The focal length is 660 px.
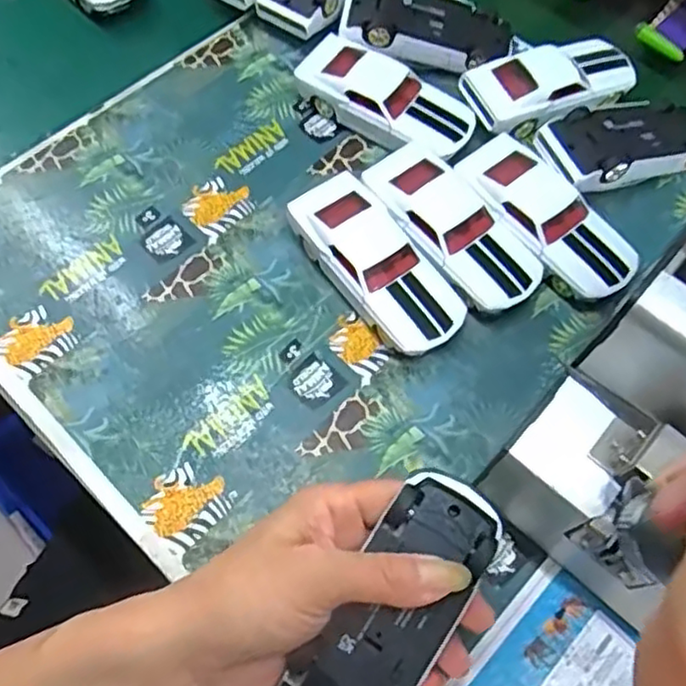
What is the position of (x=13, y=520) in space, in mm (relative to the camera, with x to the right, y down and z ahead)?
(-506, 273, 1010)

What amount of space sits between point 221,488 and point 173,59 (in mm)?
333

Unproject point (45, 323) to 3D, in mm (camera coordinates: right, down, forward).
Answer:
(-185, -12, 409)

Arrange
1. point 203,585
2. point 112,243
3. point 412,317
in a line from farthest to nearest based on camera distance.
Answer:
point 112,243
point 412,317
point 203,585

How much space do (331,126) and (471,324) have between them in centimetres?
18.1

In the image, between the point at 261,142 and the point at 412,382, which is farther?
the point at 261,142

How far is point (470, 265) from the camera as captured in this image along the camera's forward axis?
1.340 feet

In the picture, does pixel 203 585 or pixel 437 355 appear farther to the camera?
pixel 437 355

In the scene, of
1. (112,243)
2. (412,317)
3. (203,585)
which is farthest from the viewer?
(112,243)

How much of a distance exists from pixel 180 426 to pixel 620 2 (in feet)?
1.697

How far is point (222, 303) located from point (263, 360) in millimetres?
49

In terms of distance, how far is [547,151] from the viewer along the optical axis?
43.4 centimetres

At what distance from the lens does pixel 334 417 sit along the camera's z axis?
388 millimetres

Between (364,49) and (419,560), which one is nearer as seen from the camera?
(419,560)

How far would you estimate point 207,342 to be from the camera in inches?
15.99

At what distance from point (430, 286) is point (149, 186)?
209 mm

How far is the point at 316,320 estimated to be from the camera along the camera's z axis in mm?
415

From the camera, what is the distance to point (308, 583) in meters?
0.265

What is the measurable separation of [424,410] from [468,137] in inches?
7.66

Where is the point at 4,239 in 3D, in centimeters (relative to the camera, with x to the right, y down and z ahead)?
(-22.3, -6.8, 43.5)

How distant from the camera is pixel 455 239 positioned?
40.8 cm

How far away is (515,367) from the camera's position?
0.407m

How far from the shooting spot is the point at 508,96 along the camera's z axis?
1.503 ft
